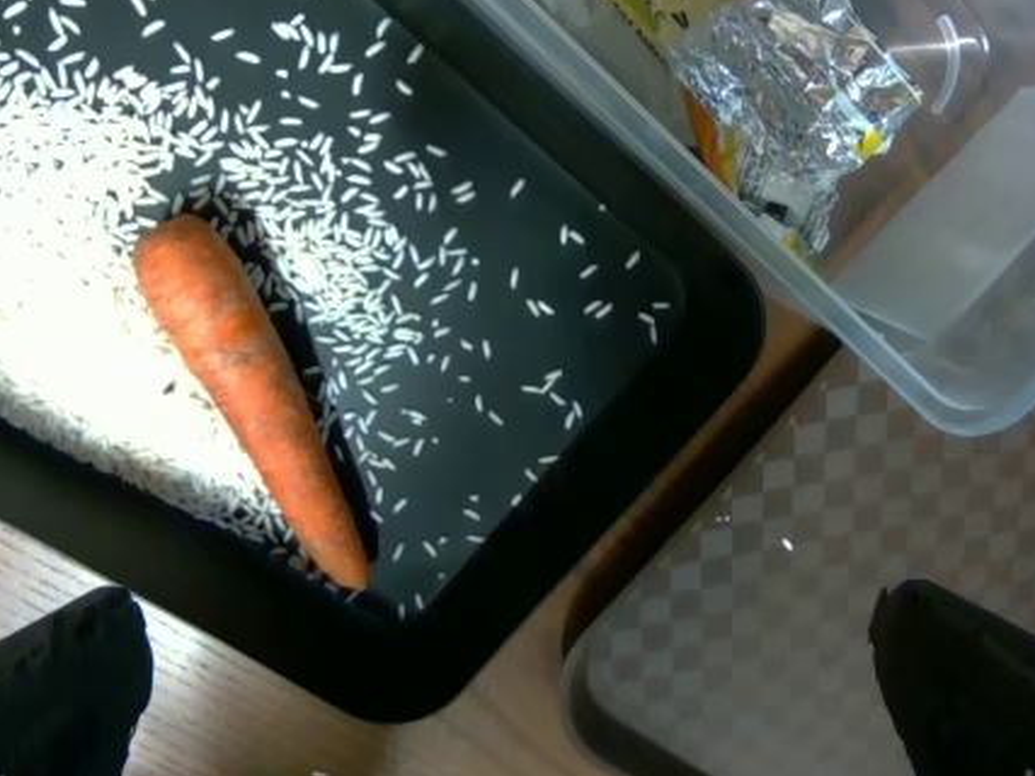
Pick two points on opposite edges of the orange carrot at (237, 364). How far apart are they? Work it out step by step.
True span ≈ 13.3 cm
Opposite edges: (162, 226), (361, 588)
Span in pixels = √((361 - 162)² + (588 - 226)²) = 413 px
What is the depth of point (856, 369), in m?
0.289
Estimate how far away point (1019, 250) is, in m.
0.212
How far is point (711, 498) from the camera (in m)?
0.294
